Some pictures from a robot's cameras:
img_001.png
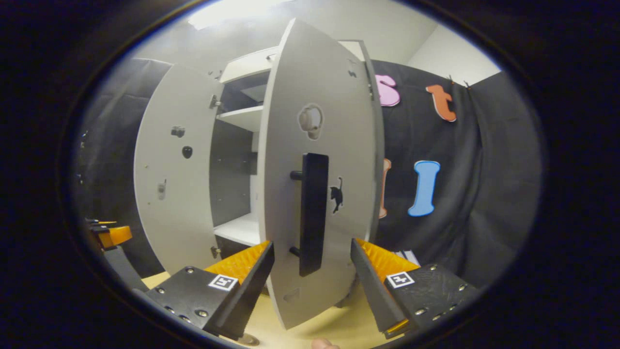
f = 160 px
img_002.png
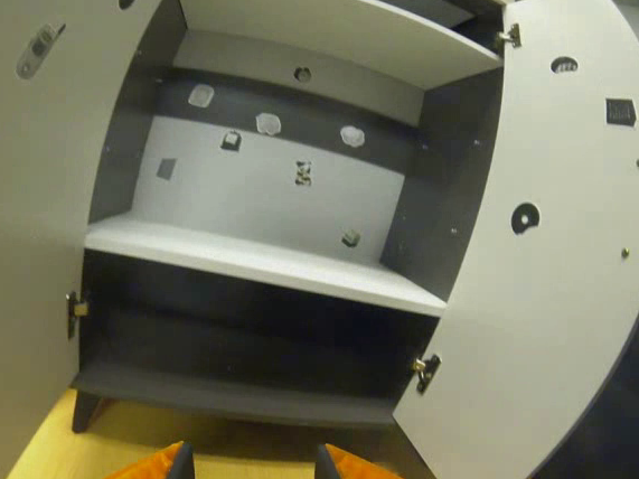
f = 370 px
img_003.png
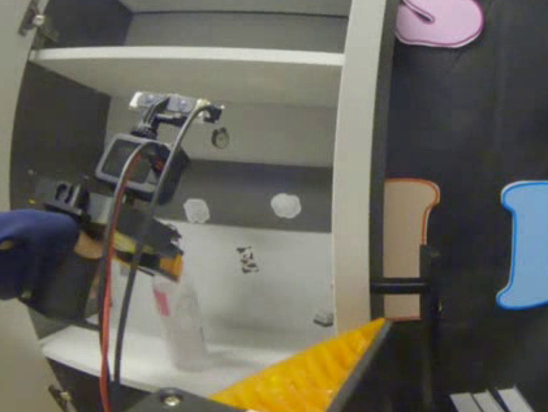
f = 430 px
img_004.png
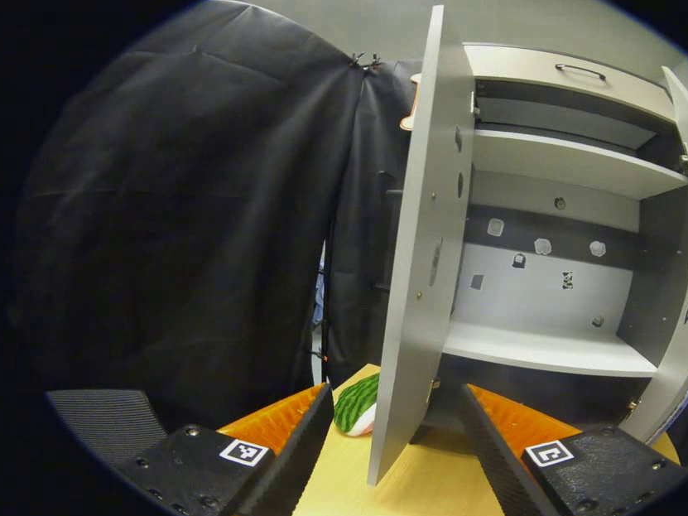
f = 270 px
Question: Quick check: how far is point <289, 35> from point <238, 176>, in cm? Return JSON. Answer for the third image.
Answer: {"answer_cm": 27.0}

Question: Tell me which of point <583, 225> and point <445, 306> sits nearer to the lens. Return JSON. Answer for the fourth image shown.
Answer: {"answer": "point <445, 306>"}

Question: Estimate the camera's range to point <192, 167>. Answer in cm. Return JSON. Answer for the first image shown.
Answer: {"answer_cm": 34.1}

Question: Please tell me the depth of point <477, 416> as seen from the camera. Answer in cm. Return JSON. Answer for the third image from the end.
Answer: {"answer_cm": 31.6}

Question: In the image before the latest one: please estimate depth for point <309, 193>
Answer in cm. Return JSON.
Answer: {"answer_cm": 66.9}

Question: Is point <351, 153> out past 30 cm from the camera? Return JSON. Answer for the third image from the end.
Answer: {"answer": true}

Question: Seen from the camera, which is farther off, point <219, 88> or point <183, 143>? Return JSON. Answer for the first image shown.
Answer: {"answer": "point <219, 88>"}

